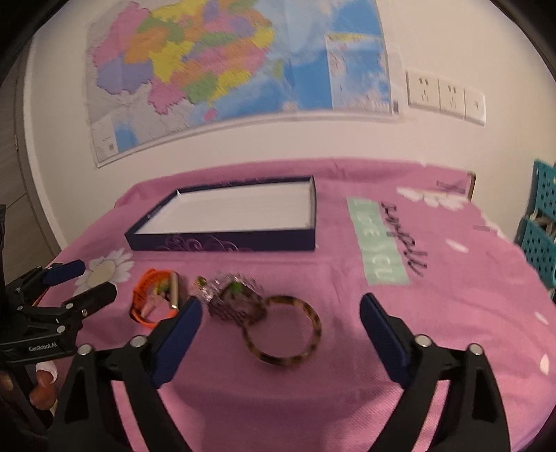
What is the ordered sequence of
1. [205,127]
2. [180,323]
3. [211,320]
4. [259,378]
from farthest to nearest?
[205,127]
[211,320]
[259,378]
[180,323]

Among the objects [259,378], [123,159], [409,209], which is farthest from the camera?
[123,159]

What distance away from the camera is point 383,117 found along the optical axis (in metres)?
0.37

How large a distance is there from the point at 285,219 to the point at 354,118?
0.944 feet

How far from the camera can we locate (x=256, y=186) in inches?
15.85

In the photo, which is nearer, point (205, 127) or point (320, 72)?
point (320, 72)

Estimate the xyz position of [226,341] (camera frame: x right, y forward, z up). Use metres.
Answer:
(-0.044, 0.159, -0.083)

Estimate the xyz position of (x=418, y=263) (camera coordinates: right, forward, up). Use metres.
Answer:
(0.158, 0.203, -0.025)

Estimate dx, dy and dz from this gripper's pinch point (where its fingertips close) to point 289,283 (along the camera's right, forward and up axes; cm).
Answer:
(0.9, 8.0, -0.6)

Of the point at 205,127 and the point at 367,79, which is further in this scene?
the point at 205,127

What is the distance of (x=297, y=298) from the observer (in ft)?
0.63

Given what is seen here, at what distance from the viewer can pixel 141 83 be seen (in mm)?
367

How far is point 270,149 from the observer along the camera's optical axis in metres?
0.46

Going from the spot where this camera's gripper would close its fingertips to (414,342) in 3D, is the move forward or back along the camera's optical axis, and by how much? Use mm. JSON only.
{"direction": "back", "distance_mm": 65}

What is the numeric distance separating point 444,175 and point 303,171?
0.35 metres

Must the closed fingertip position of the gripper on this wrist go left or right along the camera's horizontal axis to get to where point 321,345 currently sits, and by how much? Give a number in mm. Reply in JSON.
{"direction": "right", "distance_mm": 31}

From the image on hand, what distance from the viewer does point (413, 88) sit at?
1.016 feet

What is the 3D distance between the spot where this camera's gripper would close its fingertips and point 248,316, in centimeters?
5.8

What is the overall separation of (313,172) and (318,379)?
1.333ft

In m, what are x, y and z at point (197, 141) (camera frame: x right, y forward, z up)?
(-0.203, 0.461, 0.246)

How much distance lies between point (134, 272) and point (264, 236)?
19.4cm

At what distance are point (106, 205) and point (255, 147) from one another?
25.21 inches

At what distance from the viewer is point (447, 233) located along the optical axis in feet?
0.77

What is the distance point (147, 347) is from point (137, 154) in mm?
645

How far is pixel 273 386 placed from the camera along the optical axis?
12.3 cm

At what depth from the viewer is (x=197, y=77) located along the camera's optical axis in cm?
36.4

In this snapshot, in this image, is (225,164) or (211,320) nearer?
(211,320)
